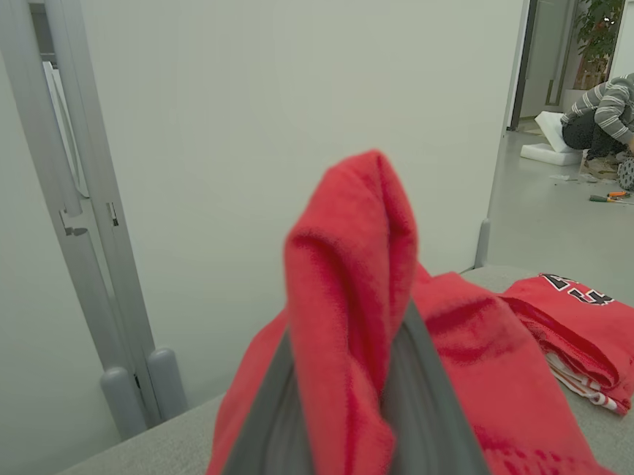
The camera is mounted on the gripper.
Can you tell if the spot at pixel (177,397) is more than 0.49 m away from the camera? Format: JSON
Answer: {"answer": true}
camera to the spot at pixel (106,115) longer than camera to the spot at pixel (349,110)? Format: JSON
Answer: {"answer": false}
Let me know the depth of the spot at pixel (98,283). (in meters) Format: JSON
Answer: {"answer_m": 0.53}
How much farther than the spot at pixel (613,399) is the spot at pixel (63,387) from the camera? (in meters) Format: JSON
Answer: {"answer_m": 0.24}
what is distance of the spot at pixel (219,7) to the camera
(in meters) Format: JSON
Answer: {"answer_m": 0.48}
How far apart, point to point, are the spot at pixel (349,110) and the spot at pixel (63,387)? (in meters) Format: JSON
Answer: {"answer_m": 0.64}
